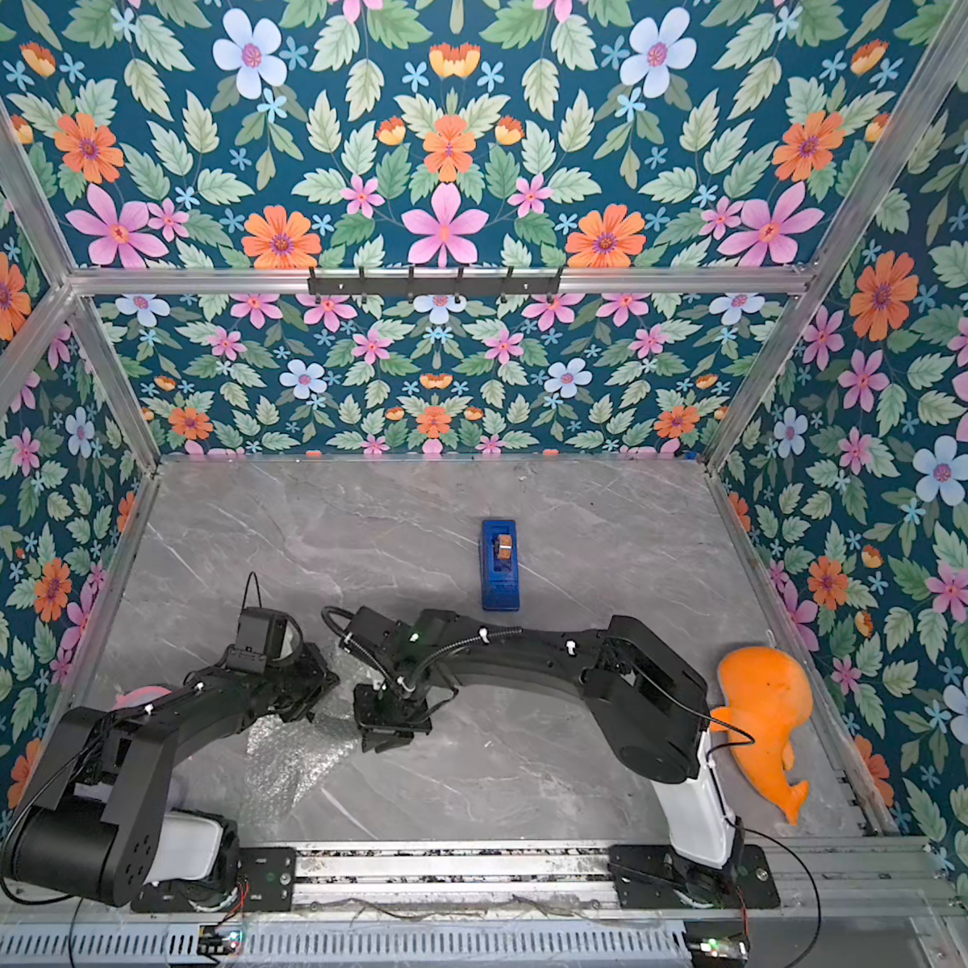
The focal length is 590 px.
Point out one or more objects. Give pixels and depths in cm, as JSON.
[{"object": "black hook rail", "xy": [411, 285], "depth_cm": 93.6}]
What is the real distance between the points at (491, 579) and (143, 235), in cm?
77.1
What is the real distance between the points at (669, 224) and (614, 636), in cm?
68.9
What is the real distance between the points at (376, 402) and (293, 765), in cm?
67.0
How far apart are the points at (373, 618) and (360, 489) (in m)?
0.489
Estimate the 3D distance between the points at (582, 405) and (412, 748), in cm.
72.5
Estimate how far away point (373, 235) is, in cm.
90.7
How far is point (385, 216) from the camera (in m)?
0.882
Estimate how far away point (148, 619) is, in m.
1.000
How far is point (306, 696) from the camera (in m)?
0.822
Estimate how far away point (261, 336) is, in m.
1.046
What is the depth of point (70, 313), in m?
0.943
